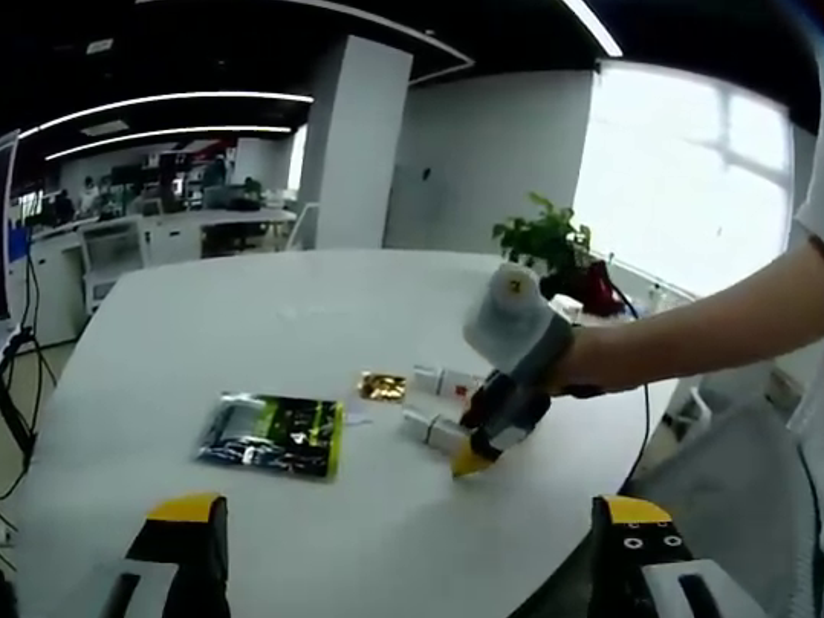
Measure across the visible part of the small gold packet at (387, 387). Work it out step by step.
Physical size ≈ 6.3 cm
Endpoints: (358, 384), (404, 390)
Apparent size = √((404 − 358)² + (390 − 384)²) = 46 px
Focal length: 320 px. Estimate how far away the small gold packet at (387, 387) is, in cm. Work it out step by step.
Depth = focal length × physical size ÷ apparent size = 320 × 6.3 ÷ 46 = 43.8 cm
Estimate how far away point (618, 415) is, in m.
0.458
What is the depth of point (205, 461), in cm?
26.8
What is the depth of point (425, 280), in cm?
97.2
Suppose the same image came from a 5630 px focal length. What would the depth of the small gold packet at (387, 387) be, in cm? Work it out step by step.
Depth = focal length × physical size ÷ apparent size = 5630 × 6.3 ÷ 46 = 771.1 cm
